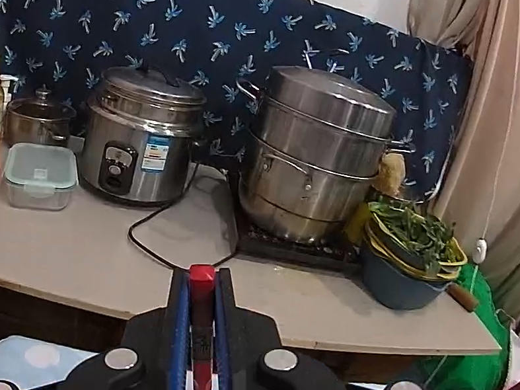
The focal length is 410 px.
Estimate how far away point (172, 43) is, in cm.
99.4
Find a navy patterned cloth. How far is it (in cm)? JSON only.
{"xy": [201, 23], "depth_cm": 97.1}
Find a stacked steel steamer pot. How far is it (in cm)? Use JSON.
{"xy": [316, 155], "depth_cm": 72.0}
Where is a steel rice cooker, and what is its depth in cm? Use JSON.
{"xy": [143, 135], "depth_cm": 78.0}
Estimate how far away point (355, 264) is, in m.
0.80
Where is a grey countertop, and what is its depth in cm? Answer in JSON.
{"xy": [95, 248], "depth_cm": 68.5}
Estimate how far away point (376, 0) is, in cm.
106.0
